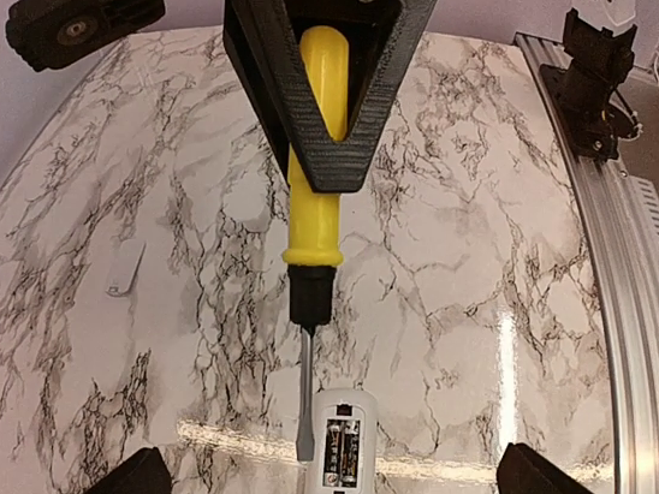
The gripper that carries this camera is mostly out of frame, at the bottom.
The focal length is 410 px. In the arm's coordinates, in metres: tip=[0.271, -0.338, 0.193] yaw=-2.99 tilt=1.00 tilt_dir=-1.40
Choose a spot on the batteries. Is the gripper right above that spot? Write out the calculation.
Batteries: pixel (343, 448)
Going straight down, the gripper lands at: (342, 491)
Gap right in the image ≈ 0.000 m
Gap up in the image ≈ 0.028 m
Image right, in the arm's axes = (cos(yaw), sin(yaw)) = (cos(-2.99), sin(-2.99)) = (-0.989, -0.151)
Image up, in the arm's axes = (-sin(yaw), cos(yaw)) = (0.151, -0.989)
Move = gap right · image right + gap up · image up = 0.000 · (-0.989, -0.151) + 0.028 · (0.151, -0.989) = (0.004, -0.028) m
Goal = tip + move = (0.271, -0.338) + (0.004, -0.028) = (0.275, -0.366) m
Distance to move = √(0.004² + (-0.028)²) = 0.028 m
Lined up (within 0.02 m)? 0.028 ≥ 0.02, so no
